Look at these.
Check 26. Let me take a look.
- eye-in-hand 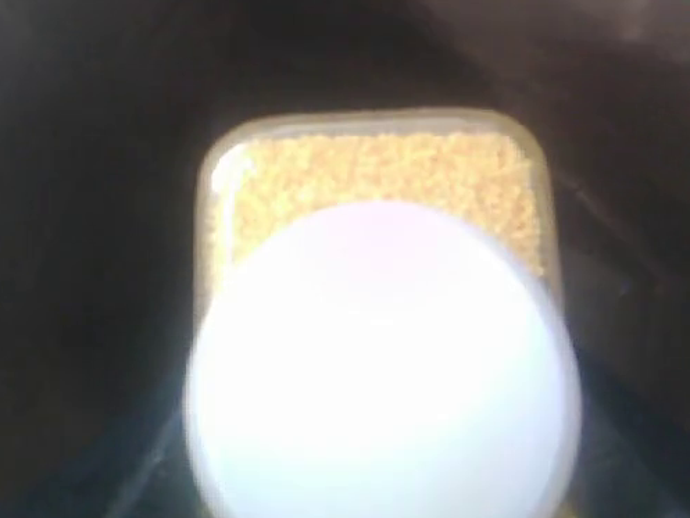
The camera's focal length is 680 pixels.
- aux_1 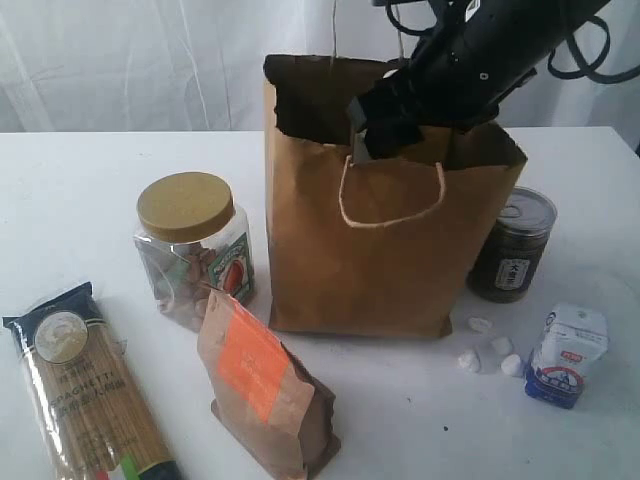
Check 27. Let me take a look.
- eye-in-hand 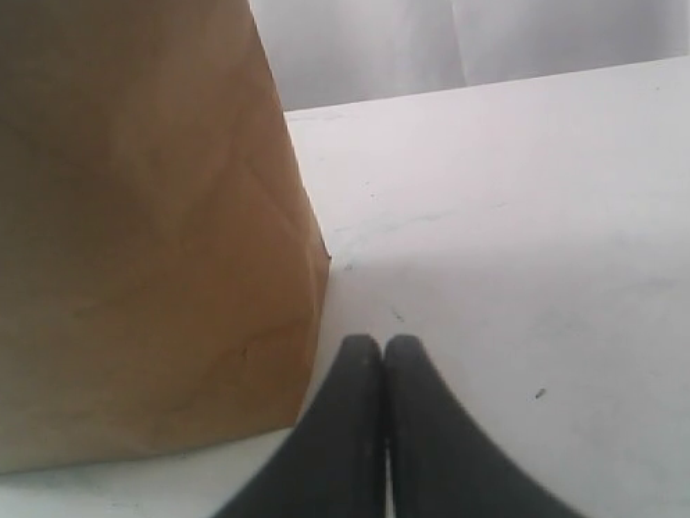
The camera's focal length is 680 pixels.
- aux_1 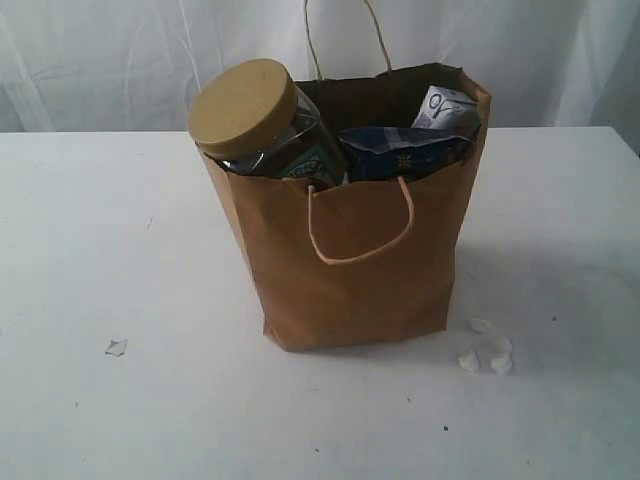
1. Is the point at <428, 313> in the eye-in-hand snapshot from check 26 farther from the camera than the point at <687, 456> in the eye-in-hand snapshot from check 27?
no
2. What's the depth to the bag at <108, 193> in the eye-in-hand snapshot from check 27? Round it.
11 inches
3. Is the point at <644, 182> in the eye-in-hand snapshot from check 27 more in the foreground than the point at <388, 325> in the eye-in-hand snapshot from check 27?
no
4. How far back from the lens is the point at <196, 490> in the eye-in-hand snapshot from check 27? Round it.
14 inches
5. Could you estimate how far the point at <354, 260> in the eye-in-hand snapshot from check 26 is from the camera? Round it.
3 inches
